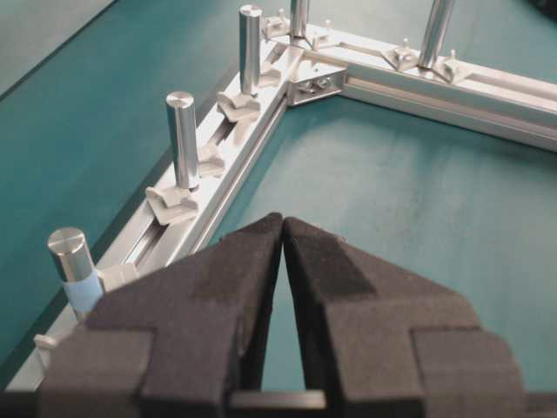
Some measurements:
From the camera, how far is the surface at column 478, row 356?
Options: 7.0 centimeters | 14.6 centimeters | 30.2 centimeters | 62.7 centimeters
7.0 centimeters
camera to the surface at column 320, row 246 distance pls
Options: 21.6 centimeters | 40.7 centimeters | 11.5 centimeters
11.5 centimeters
I want the one farther from the camera, the surface at column 499, row 334 or the surface at column 265, row 127.
Options: the surface at column 499, row 334 | the surface at column 265, row 127
the surface at column 265, row 127
camera to the surface at column 520, row 240 longer than camera to the surface at column 429, row 307?
Options: Yes | No
Yes
Depth of the surface at column 458, row 334 from the viewer?
Options: 3.4 centimeters | 7.4 centimeters | 15.8 centimeters
7.4 centimeters
How far apart, point to point, are the surface at column 429, row 307 and the surface at column 478, row 356?
1.0 centimeters
